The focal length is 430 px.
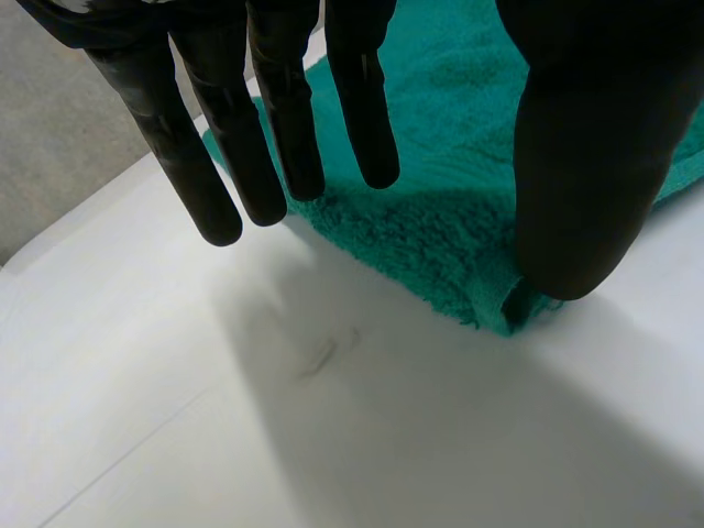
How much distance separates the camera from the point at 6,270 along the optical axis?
0.51 metres

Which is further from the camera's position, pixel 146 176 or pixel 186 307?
pixel 146 176

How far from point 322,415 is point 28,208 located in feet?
2.02

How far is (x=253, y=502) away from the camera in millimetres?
136

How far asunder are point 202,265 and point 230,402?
10.0 cm

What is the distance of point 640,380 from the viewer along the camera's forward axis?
0.11 metres

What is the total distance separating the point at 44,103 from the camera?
0.54 meters

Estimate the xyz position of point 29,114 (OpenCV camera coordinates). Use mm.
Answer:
(-405, -191, 535)

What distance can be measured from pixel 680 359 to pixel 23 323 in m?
0.39

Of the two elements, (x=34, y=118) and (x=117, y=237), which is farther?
(x=34, y=118)

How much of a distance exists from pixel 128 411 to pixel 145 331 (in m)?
0.05

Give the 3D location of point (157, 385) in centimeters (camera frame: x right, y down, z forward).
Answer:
(-8.7, 5.3, 19.1)

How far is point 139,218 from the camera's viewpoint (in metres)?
0.37

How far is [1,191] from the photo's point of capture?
55.2cm

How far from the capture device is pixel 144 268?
0.919 ft

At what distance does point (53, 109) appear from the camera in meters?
0.54

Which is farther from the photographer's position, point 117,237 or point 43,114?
point 43,114

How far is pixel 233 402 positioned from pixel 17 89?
0.57 m

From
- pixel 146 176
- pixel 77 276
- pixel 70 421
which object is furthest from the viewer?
pixel 146 176

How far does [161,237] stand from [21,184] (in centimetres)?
40.0

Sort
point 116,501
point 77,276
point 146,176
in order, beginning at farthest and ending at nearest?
point 146,176
point 77,276
point 116,501

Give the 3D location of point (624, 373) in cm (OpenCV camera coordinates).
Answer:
(7.3, 2.9, 11.6)

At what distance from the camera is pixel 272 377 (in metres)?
0.17
